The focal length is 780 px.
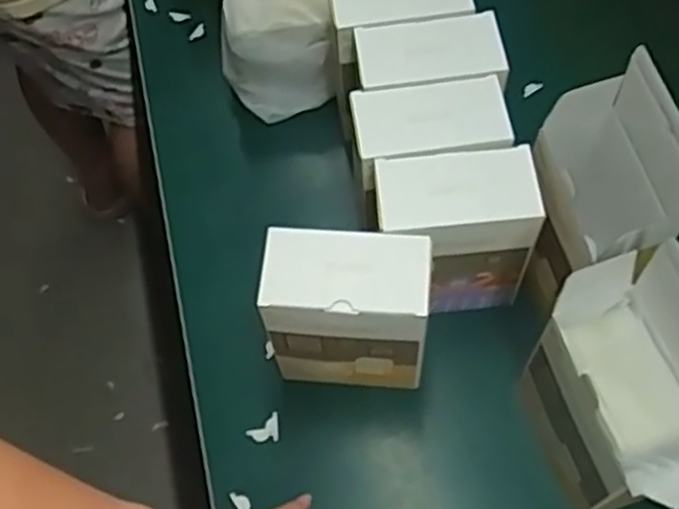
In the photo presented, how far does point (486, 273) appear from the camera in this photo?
64.3 centimetres

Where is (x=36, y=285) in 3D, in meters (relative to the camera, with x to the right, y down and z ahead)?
(-0.607, 0.062, 1.567)

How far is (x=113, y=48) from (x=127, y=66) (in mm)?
41

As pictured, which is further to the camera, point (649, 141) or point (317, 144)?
point (317, 144)

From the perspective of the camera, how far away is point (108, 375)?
1475 millimetres

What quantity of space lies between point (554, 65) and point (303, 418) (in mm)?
460

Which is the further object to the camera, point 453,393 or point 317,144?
point 317,144

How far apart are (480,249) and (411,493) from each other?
0.210 metres

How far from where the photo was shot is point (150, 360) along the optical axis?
147.7cm

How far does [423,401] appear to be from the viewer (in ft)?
2.209

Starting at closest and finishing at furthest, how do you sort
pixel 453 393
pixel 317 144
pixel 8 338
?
pixel 453 393, pixel 317 144, pixel 8 338

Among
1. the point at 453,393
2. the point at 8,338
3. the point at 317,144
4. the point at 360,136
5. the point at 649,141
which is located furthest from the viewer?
the point at 8,338

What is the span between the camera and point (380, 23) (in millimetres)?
660

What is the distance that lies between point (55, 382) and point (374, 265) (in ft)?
3.619

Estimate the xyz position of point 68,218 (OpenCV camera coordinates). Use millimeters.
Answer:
(-559, -75, 1615)

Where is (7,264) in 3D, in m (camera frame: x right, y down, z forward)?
(-0.674, 0.021, 1.590)

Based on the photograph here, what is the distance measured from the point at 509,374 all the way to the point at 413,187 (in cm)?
19.7

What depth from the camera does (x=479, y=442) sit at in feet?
2.122

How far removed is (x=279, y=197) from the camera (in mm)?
803

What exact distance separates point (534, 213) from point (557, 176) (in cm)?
3.2

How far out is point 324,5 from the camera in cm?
73.1

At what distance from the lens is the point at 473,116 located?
0.608 metres

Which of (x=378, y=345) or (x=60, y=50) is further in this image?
(x=60, y=50)
